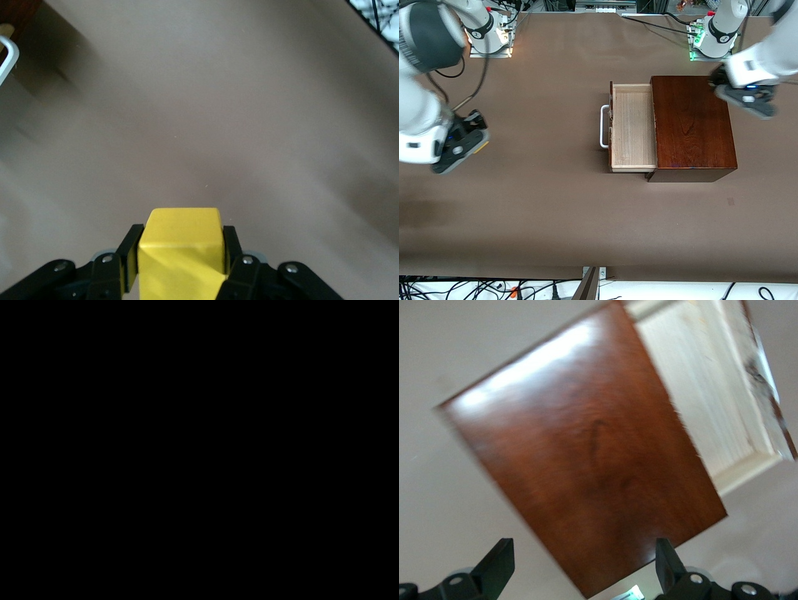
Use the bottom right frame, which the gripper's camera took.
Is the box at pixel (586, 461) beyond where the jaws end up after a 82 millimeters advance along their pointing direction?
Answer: yes
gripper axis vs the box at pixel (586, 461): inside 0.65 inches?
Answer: no
